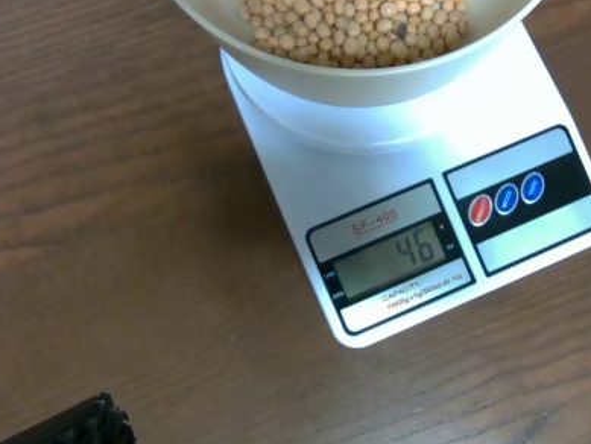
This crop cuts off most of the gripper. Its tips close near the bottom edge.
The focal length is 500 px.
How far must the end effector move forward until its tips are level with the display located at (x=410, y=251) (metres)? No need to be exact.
Looks like 0.15 metres.
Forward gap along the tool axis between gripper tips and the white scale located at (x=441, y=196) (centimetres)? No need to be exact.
16 centimetres along the approach axis.
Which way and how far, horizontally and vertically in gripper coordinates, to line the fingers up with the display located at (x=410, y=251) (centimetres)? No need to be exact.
Move the gripper 2 centimetres to the right and 3 centimetres down.
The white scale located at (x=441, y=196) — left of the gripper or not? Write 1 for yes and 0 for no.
0
